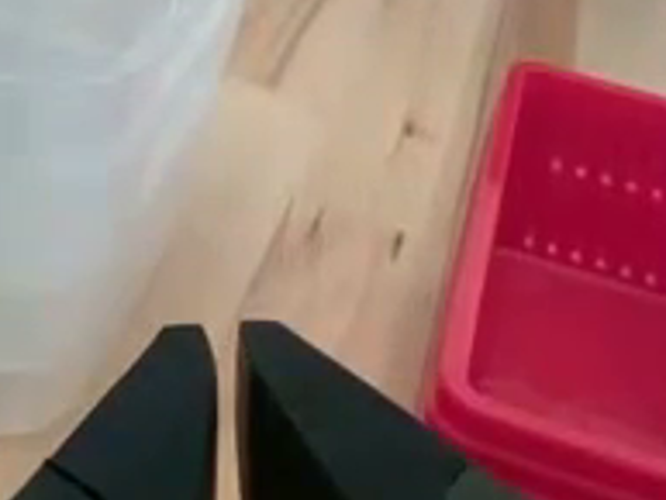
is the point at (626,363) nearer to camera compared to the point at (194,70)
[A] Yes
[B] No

B

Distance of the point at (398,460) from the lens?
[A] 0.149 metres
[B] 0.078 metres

B

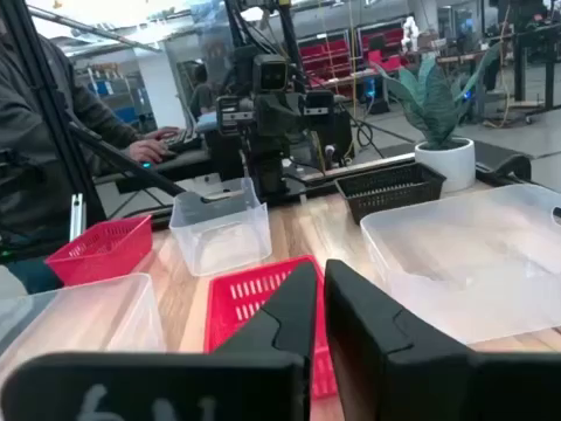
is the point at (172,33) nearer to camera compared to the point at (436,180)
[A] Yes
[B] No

B

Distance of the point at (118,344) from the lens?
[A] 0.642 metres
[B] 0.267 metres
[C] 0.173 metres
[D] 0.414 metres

D

